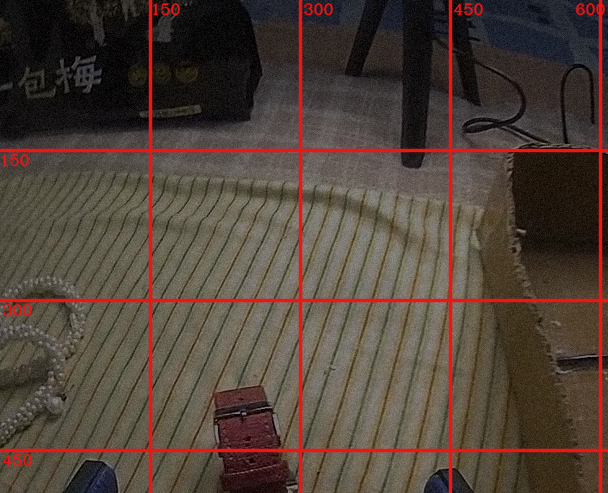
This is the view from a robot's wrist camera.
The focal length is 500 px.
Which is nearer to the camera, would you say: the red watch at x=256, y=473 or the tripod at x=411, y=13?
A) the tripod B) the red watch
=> B) the red watch
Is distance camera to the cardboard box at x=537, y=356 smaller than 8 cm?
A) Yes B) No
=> B) No
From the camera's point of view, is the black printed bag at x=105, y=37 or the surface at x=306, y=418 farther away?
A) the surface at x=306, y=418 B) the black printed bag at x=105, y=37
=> B) the black printed bag at x=105, y=37
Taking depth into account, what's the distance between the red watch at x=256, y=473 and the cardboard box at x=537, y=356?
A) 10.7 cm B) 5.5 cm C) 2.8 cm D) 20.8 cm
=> A) 10.7 cm
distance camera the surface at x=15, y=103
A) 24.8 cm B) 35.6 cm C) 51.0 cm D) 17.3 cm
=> B) 35.6 cm
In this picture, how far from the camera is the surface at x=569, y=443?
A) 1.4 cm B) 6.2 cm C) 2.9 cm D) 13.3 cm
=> D) 13.3 cm
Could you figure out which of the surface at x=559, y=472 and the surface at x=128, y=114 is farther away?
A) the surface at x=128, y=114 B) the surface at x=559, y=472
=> A) the surface at x=128, y=114
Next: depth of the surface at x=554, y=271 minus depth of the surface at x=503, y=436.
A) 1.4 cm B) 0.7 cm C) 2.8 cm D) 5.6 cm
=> D) 5.6 cm
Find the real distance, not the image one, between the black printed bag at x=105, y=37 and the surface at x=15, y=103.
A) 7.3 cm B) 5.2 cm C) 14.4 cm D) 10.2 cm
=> D) 10.2 cm
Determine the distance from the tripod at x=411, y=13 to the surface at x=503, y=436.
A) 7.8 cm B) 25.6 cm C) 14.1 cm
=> B) 25.6 cm
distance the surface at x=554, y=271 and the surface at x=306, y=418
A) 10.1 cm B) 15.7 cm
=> B) 15.7 cm
